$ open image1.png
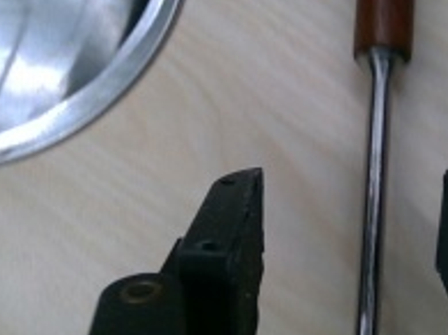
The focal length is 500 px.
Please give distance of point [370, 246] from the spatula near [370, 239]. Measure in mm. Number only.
2
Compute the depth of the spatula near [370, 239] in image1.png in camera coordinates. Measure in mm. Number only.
139
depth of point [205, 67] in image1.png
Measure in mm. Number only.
170
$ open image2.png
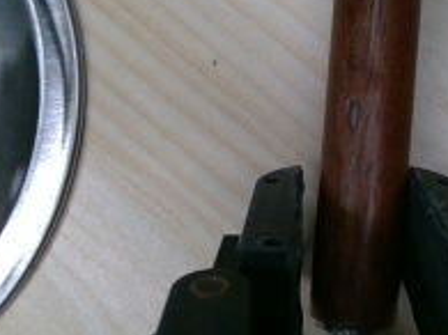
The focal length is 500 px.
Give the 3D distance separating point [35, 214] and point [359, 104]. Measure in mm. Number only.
85
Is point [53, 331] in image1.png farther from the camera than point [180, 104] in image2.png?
yes
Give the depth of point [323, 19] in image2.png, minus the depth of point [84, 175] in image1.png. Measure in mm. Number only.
-54
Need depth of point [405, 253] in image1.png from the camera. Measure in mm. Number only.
143
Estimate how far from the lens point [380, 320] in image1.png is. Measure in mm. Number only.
141
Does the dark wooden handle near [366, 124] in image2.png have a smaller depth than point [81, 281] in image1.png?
yes
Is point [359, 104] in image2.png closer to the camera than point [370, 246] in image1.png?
yes
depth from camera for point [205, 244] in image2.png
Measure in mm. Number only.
121
